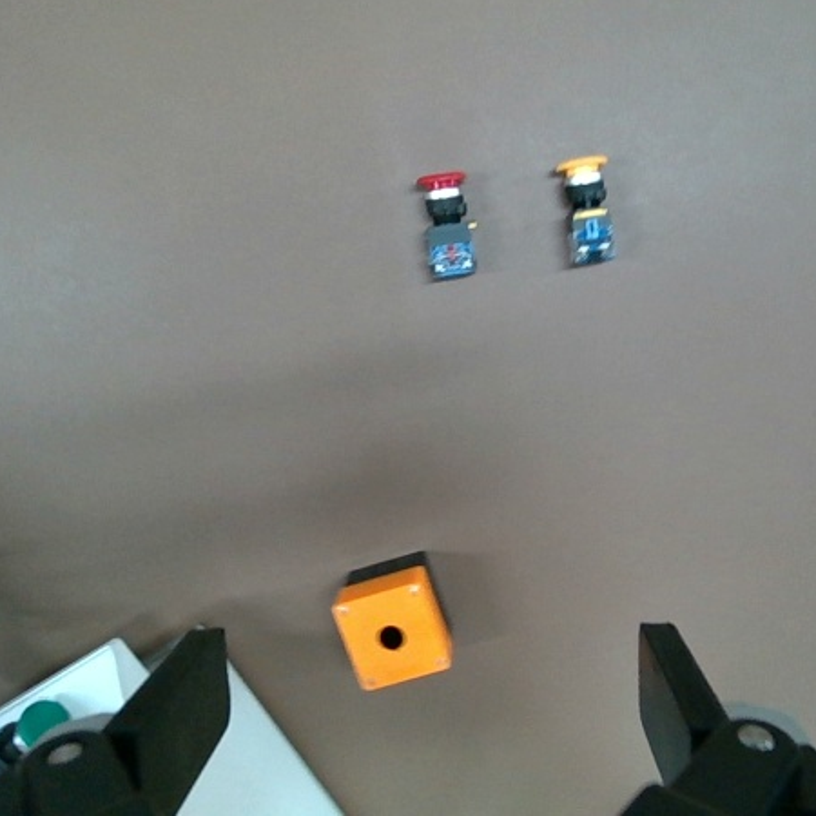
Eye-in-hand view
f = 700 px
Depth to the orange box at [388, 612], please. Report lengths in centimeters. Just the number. 55.5
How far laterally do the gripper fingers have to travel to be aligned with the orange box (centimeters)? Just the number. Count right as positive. -5.8
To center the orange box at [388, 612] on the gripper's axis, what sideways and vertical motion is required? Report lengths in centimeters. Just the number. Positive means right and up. (-5.8, -16.6)
